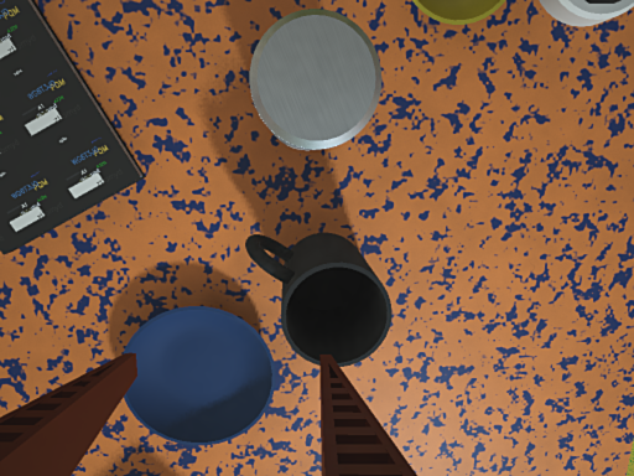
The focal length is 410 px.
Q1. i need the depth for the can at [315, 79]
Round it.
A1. 8 inches

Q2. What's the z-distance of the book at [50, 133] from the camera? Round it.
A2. 12 inches

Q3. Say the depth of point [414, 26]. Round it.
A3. 12 inches

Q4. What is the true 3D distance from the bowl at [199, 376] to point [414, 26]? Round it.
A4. 13 inches

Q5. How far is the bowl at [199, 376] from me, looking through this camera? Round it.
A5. 14 inches

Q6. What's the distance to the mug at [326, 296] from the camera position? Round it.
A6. 14 inches

